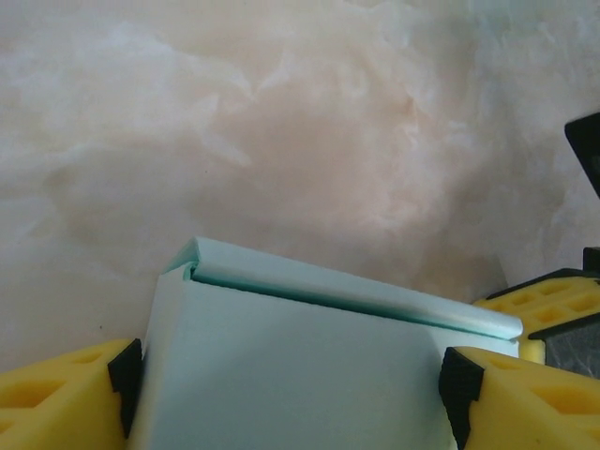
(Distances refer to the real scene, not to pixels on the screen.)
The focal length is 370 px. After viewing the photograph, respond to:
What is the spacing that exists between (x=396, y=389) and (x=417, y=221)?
0.085 metres

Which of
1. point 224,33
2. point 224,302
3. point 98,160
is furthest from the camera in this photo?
point 224,33

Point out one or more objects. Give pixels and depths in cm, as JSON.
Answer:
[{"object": "box", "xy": [291, 366], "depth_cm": 7.4}]

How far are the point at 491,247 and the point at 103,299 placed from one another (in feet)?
0.543

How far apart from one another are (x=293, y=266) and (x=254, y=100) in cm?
7.1

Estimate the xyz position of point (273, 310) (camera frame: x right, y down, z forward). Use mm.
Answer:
(-4, 17, 74)

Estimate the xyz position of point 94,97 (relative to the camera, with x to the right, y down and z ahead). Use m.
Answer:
(-0.056, -0.037, 0.103)

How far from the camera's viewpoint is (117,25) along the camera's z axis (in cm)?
10.8

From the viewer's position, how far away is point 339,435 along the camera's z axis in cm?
7.6

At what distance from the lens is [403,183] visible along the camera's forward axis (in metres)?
0.154

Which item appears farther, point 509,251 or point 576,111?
point 576,111

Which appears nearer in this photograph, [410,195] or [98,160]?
[98,160]

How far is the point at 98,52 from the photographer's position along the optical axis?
10.5cm

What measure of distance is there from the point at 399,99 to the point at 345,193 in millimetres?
54

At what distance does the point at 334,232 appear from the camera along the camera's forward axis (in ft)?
0.441

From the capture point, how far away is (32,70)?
0.316 ft

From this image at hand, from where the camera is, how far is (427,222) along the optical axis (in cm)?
15.7

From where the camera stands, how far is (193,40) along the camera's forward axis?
0.389ft
